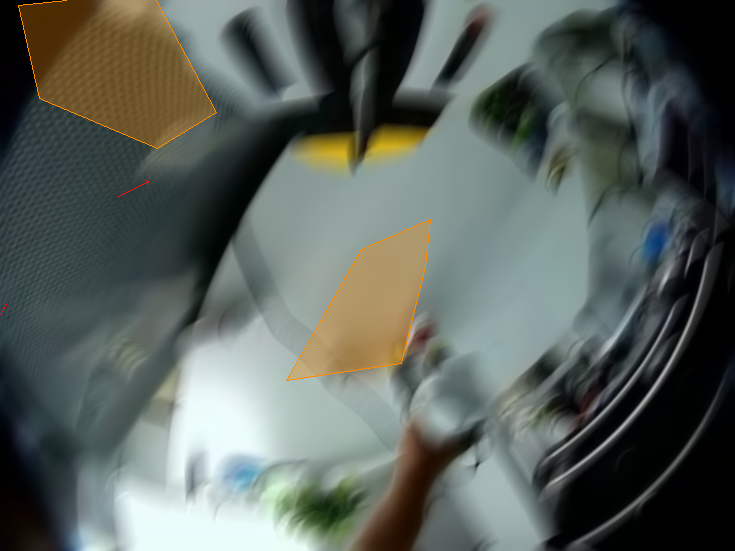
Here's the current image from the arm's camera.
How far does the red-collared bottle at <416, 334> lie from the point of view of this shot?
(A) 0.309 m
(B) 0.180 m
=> (A)
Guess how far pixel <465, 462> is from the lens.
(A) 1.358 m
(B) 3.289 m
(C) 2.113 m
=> (C)
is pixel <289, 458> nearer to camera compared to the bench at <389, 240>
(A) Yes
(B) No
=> (B)
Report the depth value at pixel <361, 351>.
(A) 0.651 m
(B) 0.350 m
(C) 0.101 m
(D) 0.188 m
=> (B)
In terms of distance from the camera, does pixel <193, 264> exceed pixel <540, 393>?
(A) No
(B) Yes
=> (A)
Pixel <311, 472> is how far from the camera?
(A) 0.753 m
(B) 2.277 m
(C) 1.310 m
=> (A)
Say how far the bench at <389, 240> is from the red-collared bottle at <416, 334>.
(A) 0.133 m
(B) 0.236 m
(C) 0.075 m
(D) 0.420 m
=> (A)
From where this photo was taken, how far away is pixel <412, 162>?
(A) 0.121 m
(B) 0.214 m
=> (B)
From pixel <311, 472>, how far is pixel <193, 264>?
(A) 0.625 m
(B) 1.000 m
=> (B)
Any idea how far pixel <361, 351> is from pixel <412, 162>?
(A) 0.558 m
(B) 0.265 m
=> (B)
